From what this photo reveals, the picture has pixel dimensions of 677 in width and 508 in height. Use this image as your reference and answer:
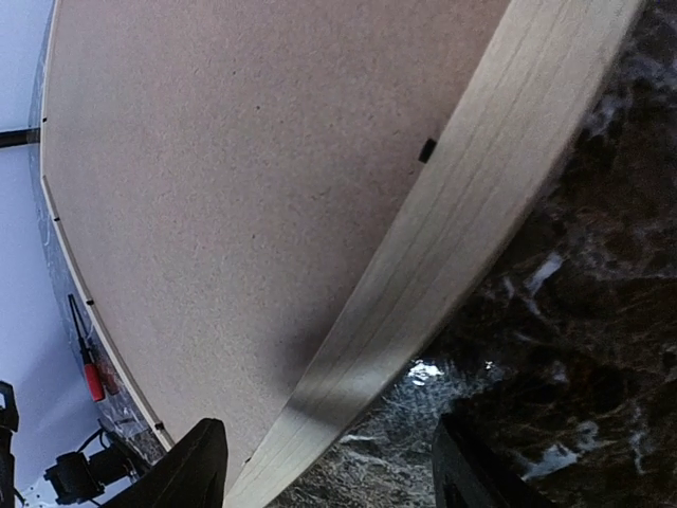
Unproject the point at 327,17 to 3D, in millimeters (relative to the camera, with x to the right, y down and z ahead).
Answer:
(0, -56, 73)

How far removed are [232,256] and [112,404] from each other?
0.50 metres

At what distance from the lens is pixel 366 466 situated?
0.396 feet

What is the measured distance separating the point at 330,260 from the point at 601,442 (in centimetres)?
8.6

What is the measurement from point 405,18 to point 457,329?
2.92 inches

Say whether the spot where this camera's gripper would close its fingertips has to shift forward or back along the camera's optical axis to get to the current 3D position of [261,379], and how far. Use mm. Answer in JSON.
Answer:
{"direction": "forward", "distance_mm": 23}

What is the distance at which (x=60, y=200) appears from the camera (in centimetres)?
28.6

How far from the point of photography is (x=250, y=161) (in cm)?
9.8

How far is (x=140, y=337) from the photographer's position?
0.19 meters

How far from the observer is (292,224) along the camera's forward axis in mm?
93

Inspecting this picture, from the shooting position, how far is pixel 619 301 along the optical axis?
0.06 metres

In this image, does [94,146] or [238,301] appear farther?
[94,146]

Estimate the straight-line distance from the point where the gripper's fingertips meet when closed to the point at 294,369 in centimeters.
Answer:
2.3

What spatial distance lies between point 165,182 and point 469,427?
136 millimetres

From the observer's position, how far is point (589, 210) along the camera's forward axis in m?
0.06

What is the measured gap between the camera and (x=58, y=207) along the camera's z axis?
0.30 metres

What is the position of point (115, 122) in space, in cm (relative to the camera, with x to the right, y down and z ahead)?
(-11.0, -6.8, 15.7)

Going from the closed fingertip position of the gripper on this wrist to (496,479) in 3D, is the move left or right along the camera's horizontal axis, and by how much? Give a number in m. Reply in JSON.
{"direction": "right", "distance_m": 0.034}

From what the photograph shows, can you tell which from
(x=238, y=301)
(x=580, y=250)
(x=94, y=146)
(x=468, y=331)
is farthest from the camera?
(x=94, y=146)

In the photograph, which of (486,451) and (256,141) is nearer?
(486,451)

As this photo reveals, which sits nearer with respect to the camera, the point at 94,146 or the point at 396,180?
the point at 396,180

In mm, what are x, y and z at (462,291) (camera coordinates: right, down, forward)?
(23, 6, 60)

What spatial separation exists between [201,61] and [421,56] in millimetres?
76

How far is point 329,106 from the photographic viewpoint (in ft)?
0.26

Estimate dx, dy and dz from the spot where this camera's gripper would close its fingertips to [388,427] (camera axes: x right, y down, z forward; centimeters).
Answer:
(1.9, 0.5, 1.6)

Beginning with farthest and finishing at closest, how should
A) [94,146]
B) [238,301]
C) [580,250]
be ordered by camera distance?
1. [94,146]
2. [238,301]
3. [580,250]

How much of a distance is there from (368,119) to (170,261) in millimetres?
105
